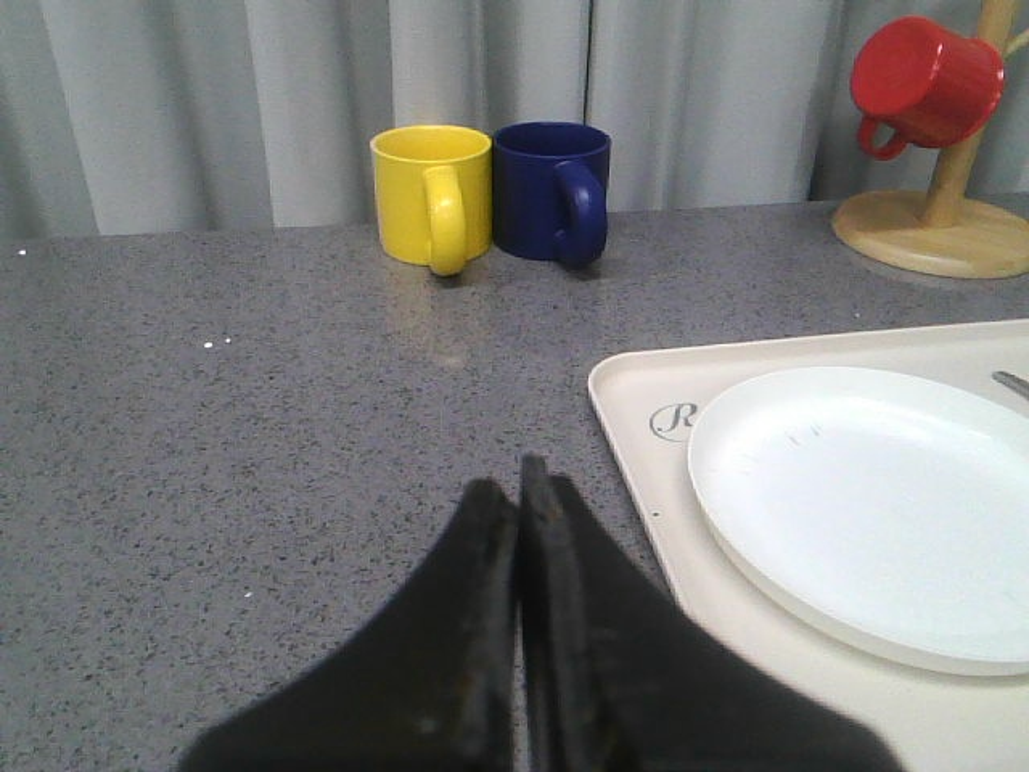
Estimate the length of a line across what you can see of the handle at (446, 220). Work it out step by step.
Actual span: about 7.3 cm
Edge pixels: (442, 166), (450, 273)
Apparent span = sqrt((450 - 442)^2 + (273 - 166)^2) = 107 px
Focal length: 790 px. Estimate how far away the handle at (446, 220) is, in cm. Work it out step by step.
Distance from the camera = focal length * actual span / apparent span = 790 * 7.3 / 107 = 53.9 cm
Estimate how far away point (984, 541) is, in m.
0.34
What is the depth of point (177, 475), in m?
0.38
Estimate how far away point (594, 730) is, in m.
0.07
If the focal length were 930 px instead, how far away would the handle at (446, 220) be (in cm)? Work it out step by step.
Distance from the camera = focal length * actual span / apparent span = 930 * 7.3 / 107 = 63.4 cm
